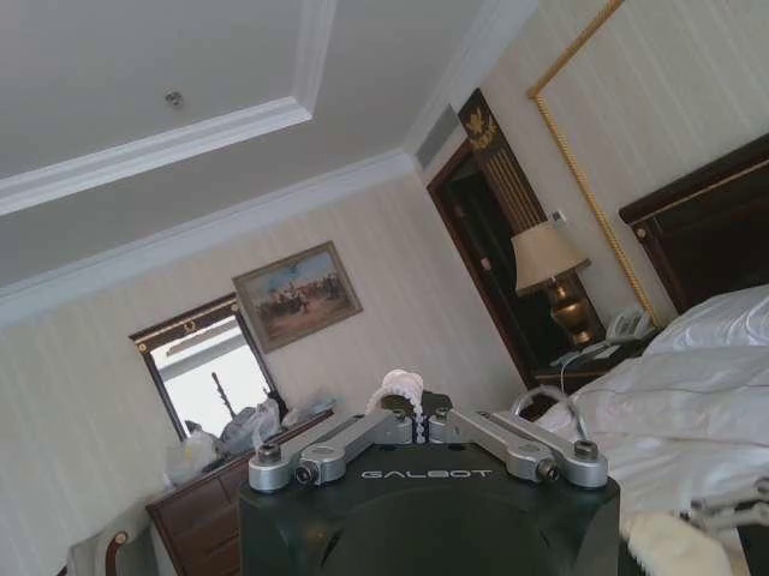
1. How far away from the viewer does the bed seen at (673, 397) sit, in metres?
Around 1.282 m.
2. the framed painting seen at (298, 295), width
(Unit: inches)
It's about 32.4 in across.
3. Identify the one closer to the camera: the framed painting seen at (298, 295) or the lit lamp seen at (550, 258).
The lit lamp is in front.
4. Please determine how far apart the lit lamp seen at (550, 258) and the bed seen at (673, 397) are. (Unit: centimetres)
I get 137.8 cm.
